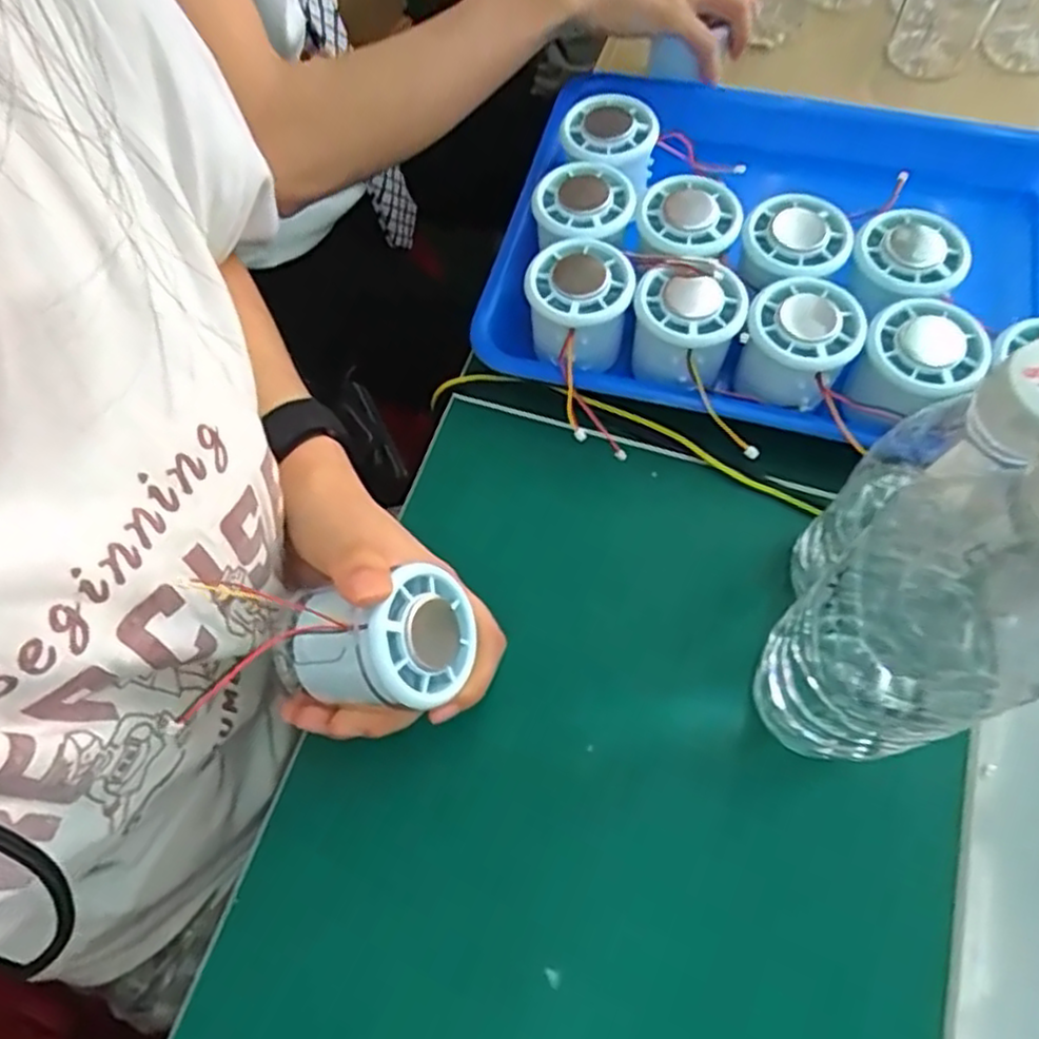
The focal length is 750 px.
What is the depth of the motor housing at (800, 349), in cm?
39.1
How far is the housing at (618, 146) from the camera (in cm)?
44.9
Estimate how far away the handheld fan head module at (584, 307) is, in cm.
40.6
